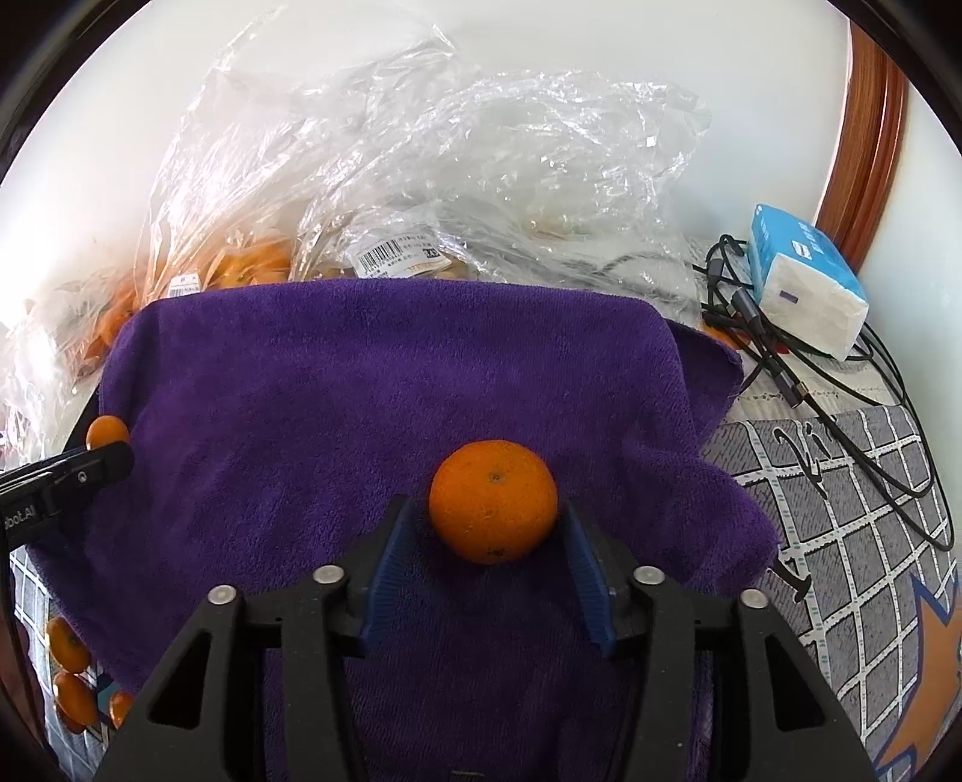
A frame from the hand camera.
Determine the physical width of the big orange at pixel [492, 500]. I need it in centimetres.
3.9 cm
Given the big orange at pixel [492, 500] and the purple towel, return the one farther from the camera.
the purple towel
